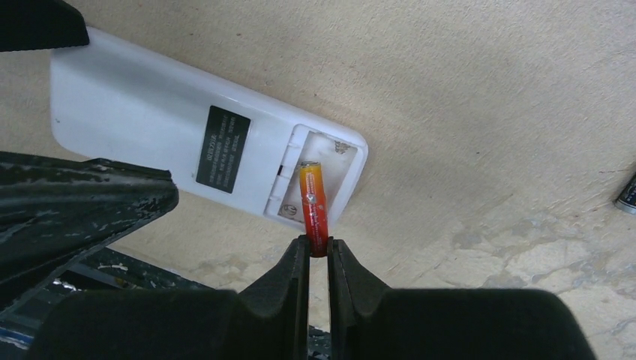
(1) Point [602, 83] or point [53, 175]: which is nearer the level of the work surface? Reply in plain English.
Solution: Of point [602, 83] and point [53, 175], point [602, 83] is lower.
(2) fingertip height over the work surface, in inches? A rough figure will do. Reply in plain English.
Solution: To bring its tips level with the work surface, the hand must descend 1 in.
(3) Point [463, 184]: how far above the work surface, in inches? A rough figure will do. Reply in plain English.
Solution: Point [463, 184] is 0 in above the work surface.
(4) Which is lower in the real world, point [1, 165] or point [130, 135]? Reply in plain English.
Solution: Of point [1, 165] and point [130, 135], point [130, 135] is lower.
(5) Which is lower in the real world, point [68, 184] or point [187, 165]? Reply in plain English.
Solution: Of point [68, 184] and point [187, 165], point [187, 165] is lower.
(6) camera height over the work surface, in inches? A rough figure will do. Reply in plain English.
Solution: The camera is 6 in above the work surface.
